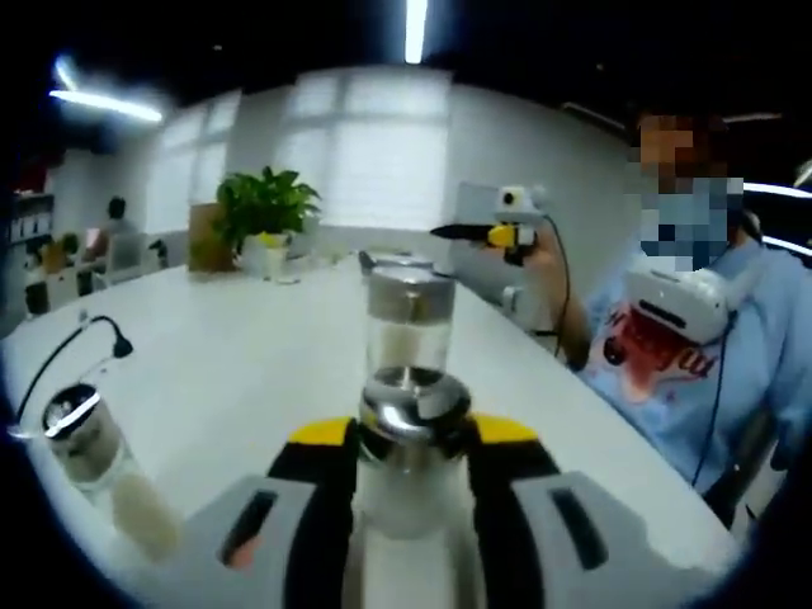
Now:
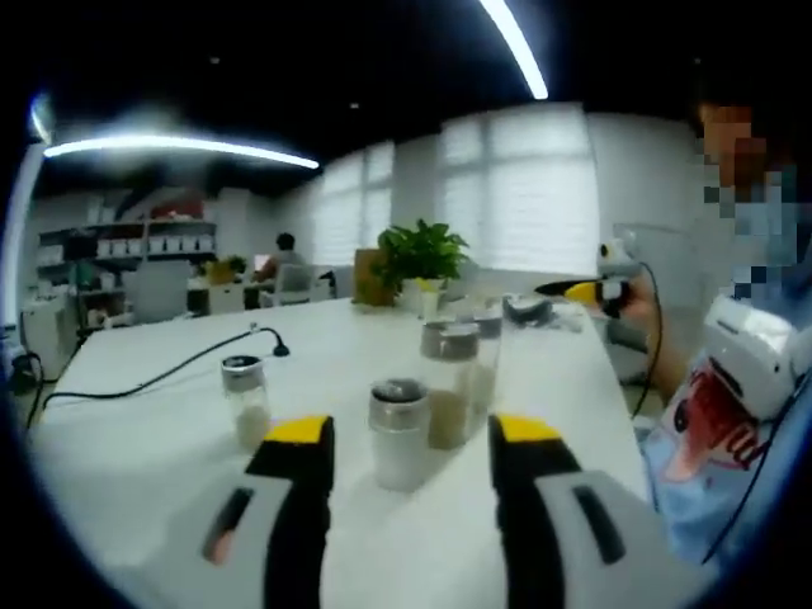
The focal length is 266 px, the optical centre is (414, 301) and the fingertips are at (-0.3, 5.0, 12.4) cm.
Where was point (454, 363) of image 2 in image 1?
[429, 324]
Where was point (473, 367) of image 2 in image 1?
[449, 327]
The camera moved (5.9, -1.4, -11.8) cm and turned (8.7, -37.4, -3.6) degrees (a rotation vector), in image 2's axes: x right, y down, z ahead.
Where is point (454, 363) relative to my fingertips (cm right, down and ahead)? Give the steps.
In image 1: (429, 324)
Lens distortion: small
With the camera's turn undone = (429, 324) rotated by (-8.7, 37.4, 3.6) degrees = (643, 390)
Disparity in x = 643 - 454 = 189 px
Pixels from centre = 643 - 414 = 229 px
Depth = (focal length * move right - pixels from centre * move ahead) / disparity = (266 * 5.9 - 229 * (-11.8)) / 189 = (1569.4 - (-2702.2)) / 189 = 4271.6 / 189 = 22.6 cm
Right of the camera ≈ 3.6 cm
Down from the camera ≈ 5.4 cm
From the fingertips = (right, down, depth) - fingertips = (3.6, 5.4, 22.6) - (-0.3, 5.0, 12.4) = (3.9, 0.4, 10.2) cm
Between the fingers? no
